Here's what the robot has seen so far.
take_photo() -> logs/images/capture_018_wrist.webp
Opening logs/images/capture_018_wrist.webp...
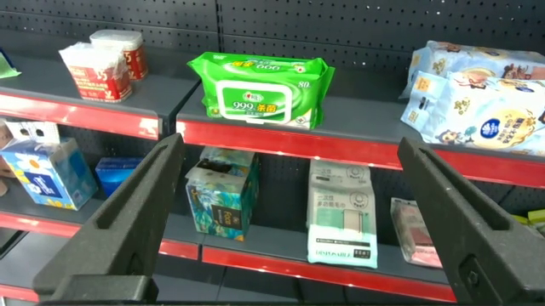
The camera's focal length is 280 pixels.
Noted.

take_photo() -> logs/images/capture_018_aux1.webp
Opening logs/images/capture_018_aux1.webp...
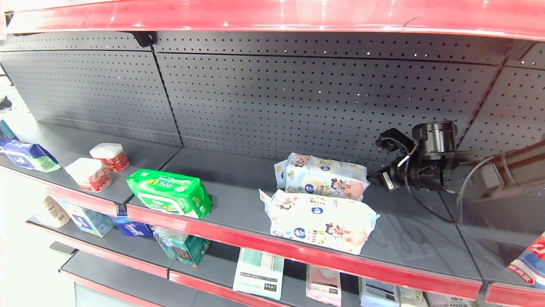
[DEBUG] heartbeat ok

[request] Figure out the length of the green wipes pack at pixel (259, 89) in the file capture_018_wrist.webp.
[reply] 18.9 centimeters
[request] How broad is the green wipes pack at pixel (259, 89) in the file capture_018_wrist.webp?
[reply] 10.5 centimeters
